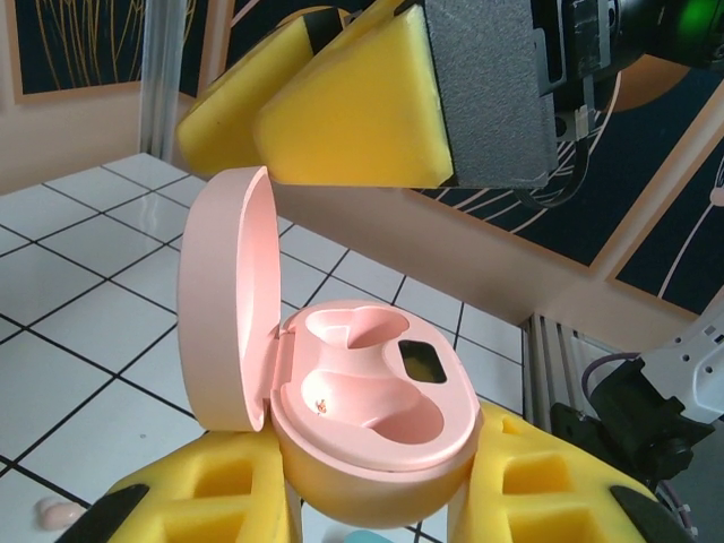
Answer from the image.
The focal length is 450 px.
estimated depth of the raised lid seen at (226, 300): 6.7 cm
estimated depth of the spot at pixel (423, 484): 6.9 cm
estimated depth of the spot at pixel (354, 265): 69.2 cm
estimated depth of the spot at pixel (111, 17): 61.8 cm
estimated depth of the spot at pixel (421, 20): 8.0 cm
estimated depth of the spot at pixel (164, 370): 42.6 cm
